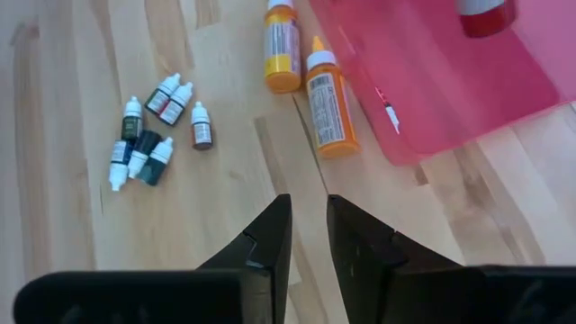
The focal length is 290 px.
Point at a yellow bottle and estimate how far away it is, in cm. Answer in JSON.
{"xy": [337, 143], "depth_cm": 23.9}
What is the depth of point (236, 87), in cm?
30.1
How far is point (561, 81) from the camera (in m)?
0.262
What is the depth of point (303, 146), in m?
0.276
